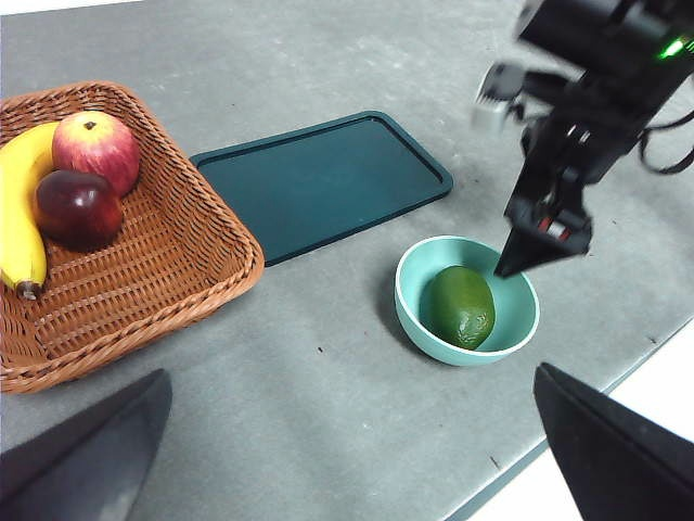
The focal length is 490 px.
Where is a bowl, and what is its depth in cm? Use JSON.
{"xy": [516, 306], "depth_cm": 42.5}
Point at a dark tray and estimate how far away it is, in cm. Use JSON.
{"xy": [309, 187], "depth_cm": 52.8}
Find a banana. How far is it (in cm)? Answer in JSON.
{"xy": [27, 154], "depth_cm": 42.4}
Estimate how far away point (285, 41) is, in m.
0.720
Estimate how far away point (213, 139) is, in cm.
55.6
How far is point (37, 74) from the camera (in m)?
0.578
